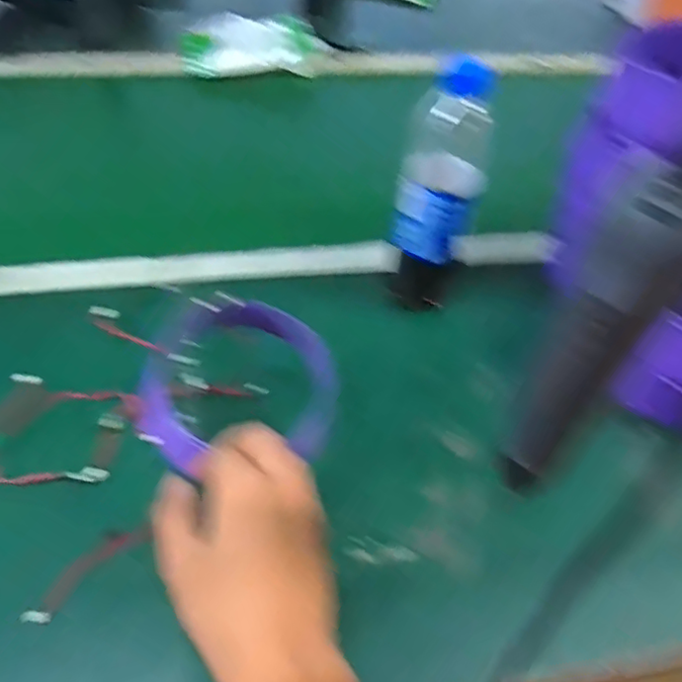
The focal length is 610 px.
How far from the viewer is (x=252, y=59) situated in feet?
2.868

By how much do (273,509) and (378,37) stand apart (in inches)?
37.28

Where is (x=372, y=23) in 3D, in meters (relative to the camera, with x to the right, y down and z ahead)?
(0.054, -0.544, 1.044)

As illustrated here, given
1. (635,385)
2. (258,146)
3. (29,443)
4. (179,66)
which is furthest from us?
(258,146)

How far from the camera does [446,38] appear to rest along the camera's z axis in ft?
3.469

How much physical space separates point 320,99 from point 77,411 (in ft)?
2.085

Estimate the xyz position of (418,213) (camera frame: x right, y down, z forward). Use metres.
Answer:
(0.066, -0.109, 0.517)

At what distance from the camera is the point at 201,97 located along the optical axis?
0.904m

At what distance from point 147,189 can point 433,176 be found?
23.63 inches

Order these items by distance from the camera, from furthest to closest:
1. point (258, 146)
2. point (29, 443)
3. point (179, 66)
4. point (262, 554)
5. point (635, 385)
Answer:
1. point (258, 146)
2. point (179, 66)
3. point (635, 385)
4. point (29, 443)
5. point (262, 554)

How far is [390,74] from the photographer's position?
3.005ft

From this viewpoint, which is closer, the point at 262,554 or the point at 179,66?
the point at 262,554

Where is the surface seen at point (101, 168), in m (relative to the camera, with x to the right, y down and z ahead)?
(-0.357, -0.258, 0.925)

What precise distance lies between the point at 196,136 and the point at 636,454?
0.761 m

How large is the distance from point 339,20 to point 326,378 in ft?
2.672

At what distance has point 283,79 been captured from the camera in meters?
0.907

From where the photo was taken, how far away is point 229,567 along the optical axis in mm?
307

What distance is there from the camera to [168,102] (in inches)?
35.18

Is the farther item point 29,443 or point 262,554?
point 29,443

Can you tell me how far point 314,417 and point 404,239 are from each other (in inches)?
7.40

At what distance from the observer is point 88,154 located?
90.4 centimetres

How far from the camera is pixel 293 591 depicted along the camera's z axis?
0.984ft

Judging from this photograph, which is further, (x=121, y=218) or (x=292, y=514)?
(x=121, y=218)
